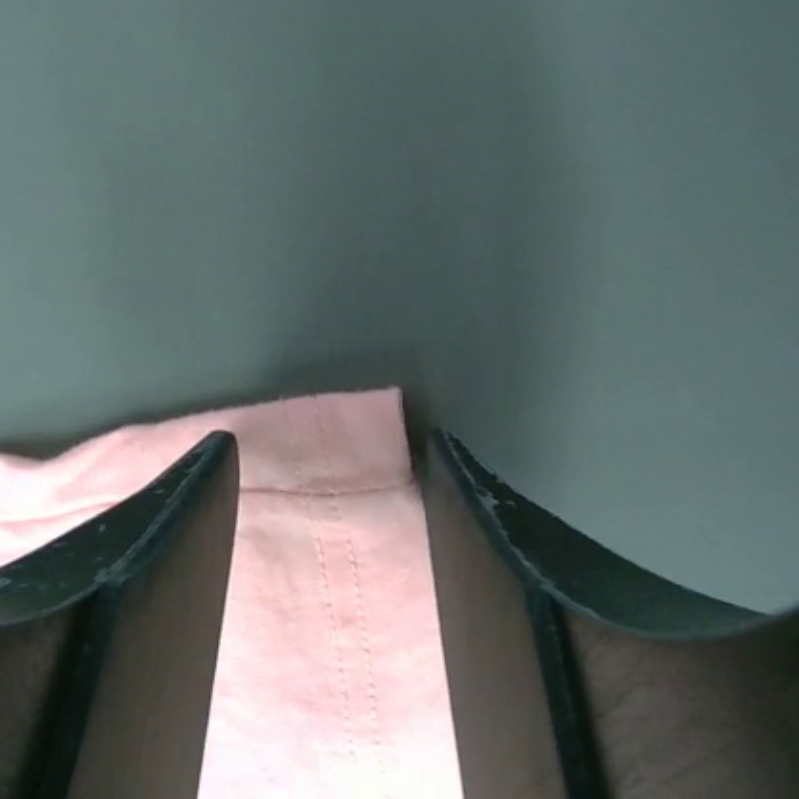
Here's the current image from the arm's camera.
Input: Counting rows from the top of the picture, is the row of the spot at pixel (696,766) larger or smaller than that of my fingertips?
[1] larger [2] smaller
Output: [1] larger
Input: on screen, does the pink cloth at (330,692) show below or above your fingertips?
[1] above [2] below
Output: [2] below
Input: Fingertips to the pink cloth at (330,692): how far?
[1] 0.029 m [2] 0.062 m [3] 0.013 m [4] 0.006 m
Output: [2] 0.062 m
